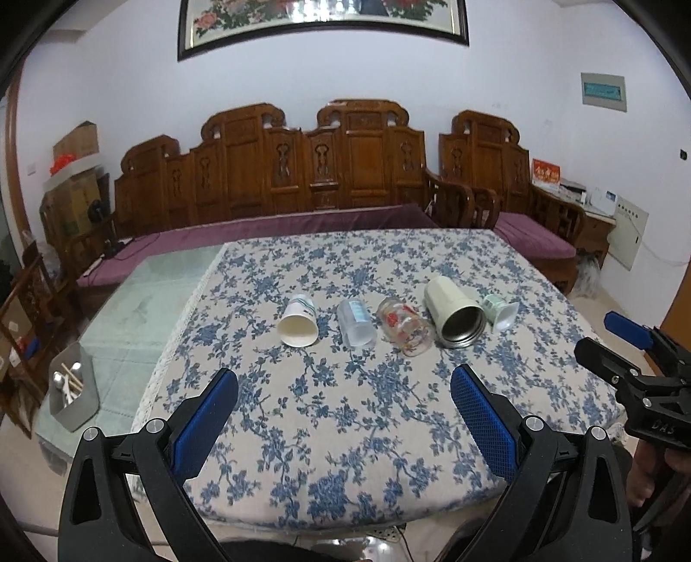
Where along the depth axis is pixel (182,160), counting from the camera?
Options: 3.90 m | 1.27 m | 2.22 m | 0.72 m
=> 1.27 m
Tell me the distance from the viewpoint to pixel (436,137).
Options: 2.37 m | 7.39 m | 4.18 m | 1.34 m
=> 1.34 m
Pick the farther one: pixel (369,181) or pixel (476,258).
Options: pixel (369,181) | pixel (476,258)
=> pixel (369,181)
